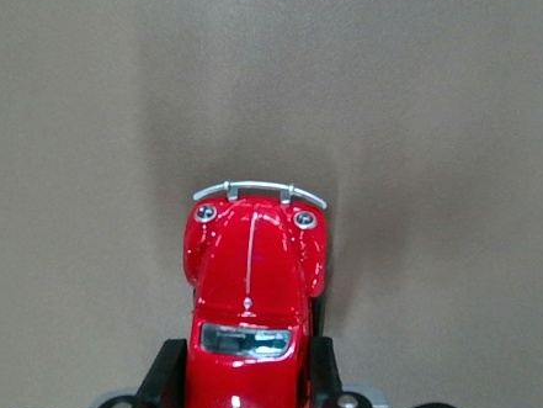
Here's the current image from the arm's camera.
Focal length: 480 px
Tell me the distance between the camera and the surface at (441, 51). 145 millimeters
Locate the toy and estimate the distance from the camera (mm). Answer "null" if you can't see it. (251, 276), 134 millimeters
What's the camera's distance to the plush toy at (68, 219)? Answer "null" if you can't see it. null
